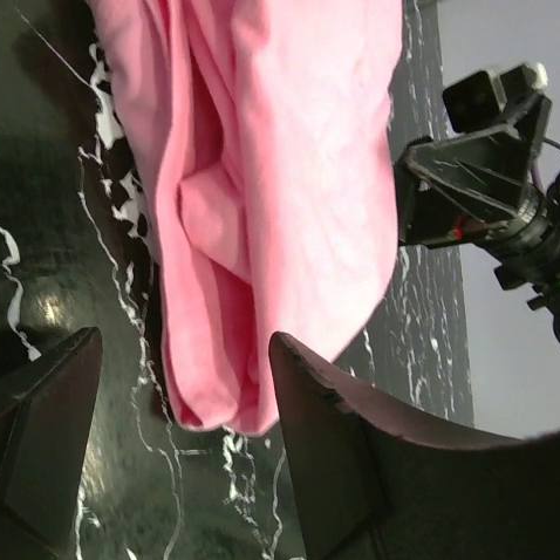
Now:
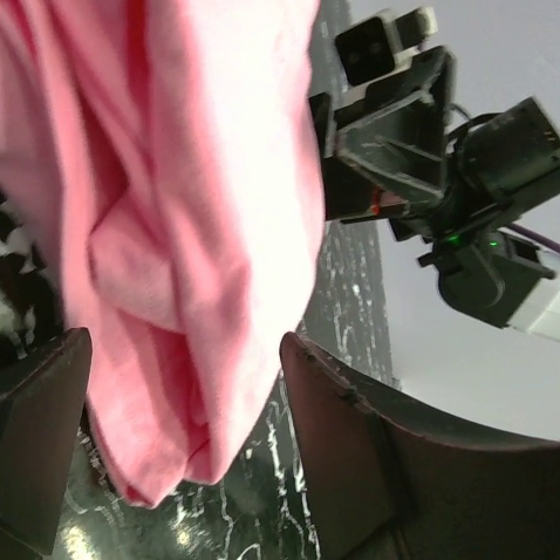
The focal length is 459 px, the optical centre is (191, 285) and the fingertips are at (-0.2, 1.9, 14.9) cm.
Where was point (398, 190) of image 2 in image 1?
[473, 207]
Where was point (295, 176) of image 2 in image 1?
[367, 190]
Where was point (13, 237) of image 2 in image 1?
[126, 206]
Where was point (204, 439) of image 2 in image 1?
[254, 397]
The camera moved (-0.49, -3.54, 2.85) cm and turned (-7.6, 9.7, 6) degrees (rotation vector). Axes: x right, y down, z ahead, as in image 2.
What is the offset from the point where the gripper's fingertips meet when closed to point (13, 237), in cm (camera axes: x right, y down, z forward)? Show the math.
In image 1: (126, 206)
Lens distortion: small
Without the rotation = (126, 206) rotated by (7.6, -9.7, -6) degrees = (28, 149)
Disparity in y = 149 - 237 = -88 px
Pixels from centre = 149 - 285 = -136 px
Depth = (focal length · move down - pixels from centre · move ahead) / disparity = (459 · (-3.54) - (-136) · 2.85) / (-88) = (-1624.86 - (-387.6)) / (-88) = -1237.26 / (-88) = 14.1 cm
Right of the camera = (x - centre x) · depth / focal length = (13 - 191) · 14.1 / 459 = -5.5 cm
Down from the camera = (y - centre y) · depth / focal length = (237 - 285) · 14.1 / 459 = -1.5 cm
Offset = (right, down, depth) - fingertips = (-5.5, -1.5, 14.1) - (-0.2, 1.9, 14.9) = (-5.3, -3.4, -0.8) cm
Between the fingers? no
